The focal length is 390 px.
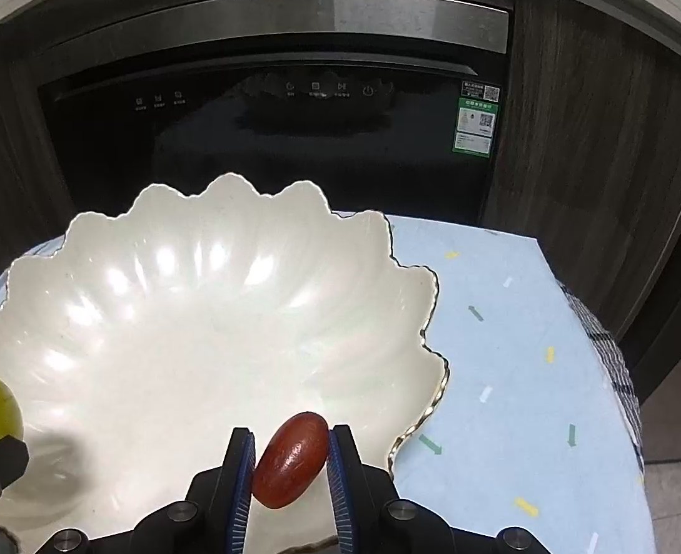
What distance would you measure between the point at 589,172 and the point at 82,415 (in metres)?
0.55

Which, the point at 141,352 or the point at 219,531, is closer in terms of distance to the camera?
the point at 219,531

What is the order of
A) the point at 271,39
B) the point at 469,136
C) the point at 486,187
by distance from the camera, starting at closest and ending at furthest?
the point at 271,39 → the point at 469,136 → the point at 486,187

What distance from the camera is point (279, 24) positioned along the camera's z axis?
1.099 feet

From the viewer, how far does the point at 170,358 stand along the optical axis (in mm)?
226

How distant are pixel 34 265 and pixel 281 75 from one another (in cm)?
30.5

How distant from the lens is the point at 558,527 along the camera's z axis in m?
0.15

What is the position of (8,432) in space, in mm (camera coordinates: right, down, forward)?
(-130, 57, 101)

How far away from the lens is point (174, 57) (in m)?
0.36

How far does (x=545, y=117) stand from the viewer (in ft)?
1.20

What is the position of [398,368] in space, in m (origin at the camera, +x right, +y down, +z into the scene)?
(0.029, 0.044, 0.183)

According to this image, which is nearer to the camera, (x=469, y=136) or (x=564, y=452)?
(x=564, y=452)

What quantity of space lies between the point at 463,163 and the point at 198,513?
1.426ft

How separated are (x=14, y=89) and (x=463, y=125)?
0.59 m

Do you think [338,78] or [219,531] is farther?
[338,78]

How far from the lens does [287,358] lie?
23.0cm

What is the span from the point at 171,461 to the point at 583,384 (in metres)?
0.26

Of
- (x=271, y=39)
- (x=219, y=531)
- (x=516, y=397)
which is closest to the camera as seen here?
(x=219, y=531)

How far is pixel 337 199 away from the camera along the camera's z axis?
1.548 ft

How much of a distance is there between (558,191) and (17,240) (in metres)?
0.74

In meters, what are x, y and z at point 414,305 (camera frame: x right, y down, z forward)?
(0.039, 0.014, 0.197)

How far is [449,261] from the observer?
1.049 ft

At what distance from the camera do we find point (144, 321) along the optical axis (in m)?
0.25
